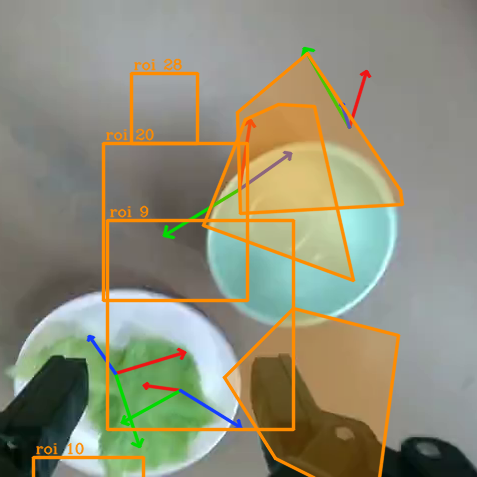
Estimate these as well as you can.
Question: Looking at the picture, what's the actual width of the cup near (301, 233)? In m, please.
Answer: Approximately 0.126 m.

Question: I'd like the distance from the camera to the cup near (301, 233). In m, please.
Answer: That's 0.285 m.

